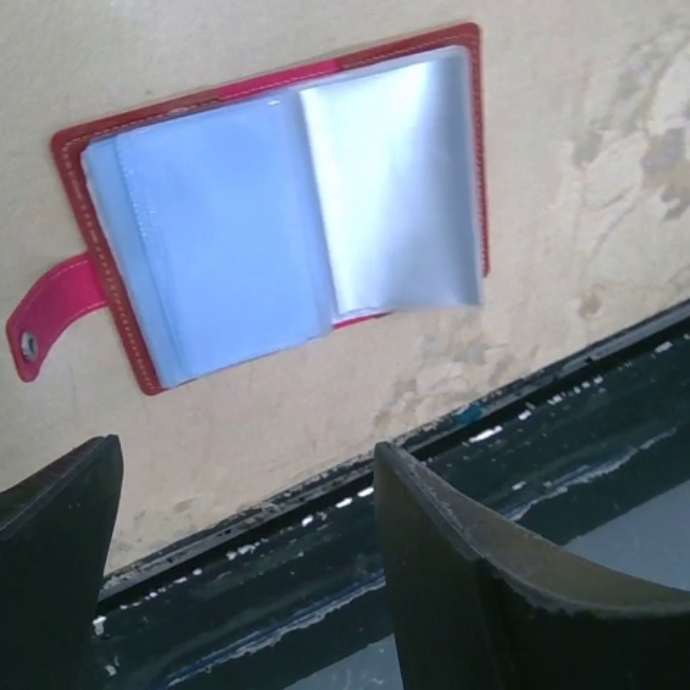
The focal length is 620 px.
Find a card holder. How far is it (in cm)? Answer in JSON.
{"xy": [275, 194], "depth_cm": 22.4}
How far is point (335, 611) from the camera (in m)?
0.34
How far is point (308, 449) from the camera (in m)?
0.29
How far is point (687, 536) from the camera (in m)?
0.42
